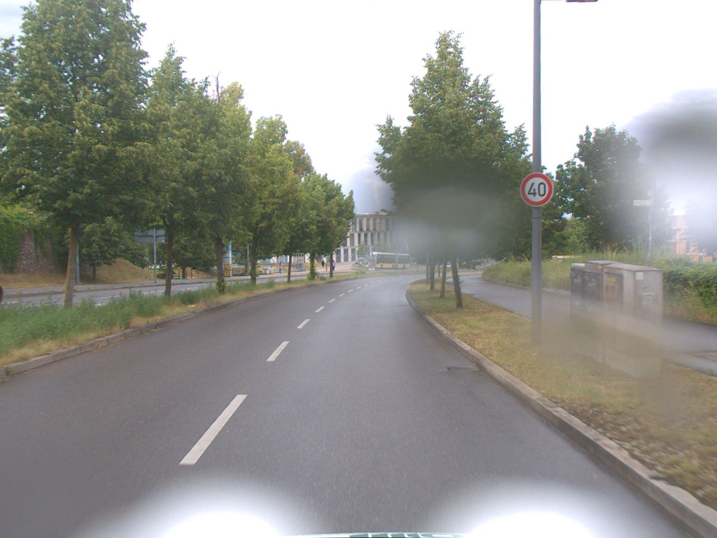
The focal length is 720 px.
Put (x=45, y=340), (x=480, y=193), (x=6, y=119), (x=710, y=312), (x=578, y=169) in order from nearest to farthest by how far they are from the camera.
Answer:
(x=45, y=340) → (x=6, y=119) → (x=710, y=312) → (x=480, y=193) → (x=578, y=169)

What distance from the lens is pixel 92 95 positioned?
13.9 meters

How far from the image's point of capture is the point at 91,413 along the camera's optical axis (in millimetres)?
7479

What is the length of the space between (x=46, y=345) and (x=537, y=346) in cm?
830

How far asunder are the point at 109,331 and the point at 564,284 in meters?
21.5

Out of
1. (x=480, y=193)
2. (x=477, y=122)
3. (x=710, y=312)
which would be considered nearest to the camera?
(x=710, y=312)

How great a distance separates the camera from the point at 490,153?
20422 mm

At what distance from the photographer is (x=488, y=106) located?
882 inches

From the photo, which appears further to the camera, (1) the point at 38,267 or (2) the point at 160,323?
(1) the point at 38,267

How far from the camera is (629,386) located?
876cm

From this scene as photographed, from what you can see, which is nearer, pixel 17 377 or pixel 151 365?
pixel 17 377

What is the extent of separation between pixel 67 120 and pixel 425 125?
11.4 m

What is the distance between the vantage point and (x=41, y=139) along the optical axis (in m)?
13.9

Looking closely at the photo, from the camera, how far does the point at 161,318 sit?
1783 cm

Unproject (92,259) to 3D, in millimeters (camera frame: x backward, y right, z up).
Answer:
(-46592, -17016, 566)

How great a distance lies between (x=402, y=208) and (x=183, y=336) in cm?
2310

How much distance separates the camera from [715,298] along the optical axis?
1663 cm

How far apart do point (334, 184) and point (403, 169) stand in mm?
37800

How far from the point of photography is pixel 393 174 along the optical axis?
854 inches

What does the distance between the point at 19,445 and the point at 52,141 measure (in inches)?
378

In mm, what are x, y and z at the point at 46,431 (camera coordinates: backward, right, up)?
(-6666, -2852, -1415)

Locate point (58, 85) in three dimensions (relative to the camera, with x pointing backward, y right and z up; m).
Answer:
(-14.41, -5.95, 3.46)

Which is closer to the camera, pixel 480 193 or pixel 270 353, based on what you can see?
pixel 270 353
